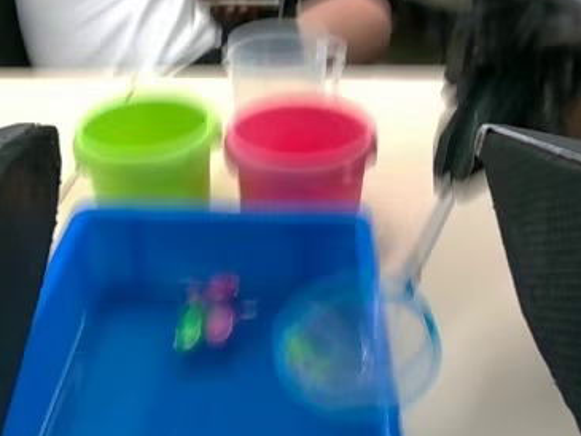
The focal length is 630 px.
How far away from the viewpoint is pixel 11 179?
0.236 feet

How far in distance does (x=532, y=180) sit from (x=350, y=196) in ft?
1.18

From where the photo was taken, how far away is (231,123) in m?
0.46

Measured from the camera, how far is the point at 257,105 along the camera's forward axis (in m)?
0.48

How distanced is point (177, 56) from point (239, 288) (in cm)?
73.7

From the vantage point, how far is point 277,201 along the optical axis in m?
0.42

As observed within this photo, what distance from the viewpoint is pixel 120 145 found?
49.7 cm

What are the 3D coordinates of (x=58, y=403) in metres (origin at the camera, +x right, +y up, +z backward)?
(-0.129, -0.103, -0.343)

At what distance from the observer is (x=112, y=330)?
39.1 centimetres

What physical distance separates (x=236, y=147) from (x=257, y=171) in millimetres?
31

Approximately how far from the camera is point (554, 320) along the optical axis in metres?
0.09

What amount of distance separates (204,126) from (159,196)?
75mm

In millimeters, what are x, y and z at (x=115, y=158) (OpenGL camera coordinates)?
(-122, 41, -424)

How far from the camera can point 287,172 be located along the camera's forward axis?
40.7 centimetres

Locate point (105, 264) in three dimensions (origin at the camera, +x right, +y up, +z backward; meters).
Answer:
(-0.121, -0.031, -0.404)

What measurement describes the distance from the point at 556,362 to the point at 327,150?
412mm

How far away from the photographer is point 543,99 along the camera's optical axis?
0.29 metres
